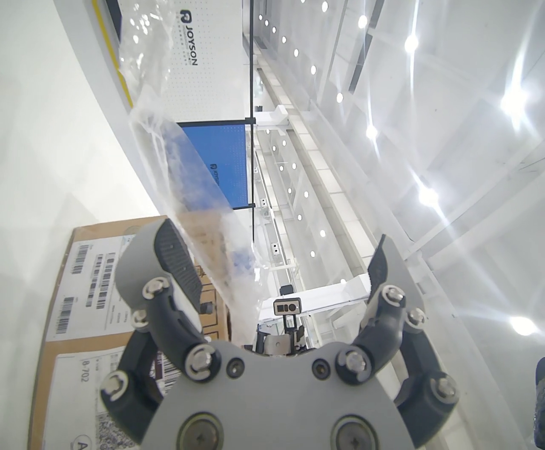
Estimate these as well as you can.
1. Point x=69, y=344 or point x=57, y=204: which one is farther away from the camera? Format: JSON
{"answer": "point x=57, y=204"}
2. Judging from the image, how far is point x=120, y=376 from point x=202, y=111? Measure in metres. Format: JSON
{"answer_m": 2.528}
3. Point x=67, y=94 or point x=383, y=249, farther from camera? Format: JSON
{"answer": "point x=67, y=94"}
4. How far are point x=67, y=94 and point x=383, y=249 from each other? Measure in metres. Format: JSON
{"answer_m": 0.368}
